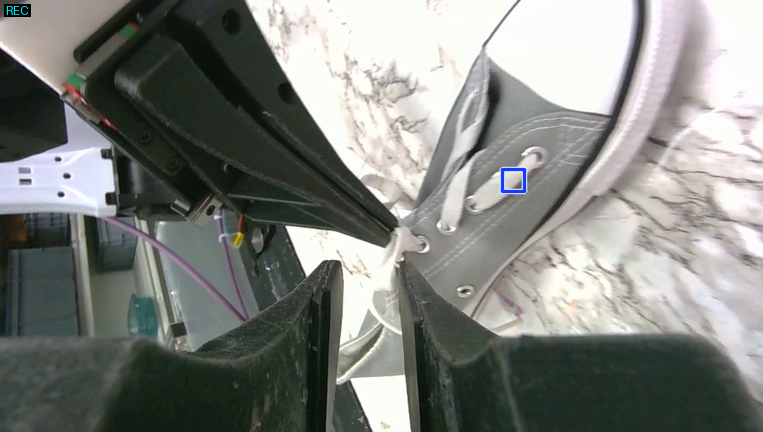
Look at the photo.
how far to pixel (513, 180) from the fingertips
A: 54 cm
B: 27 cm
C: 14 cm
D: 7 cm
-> D
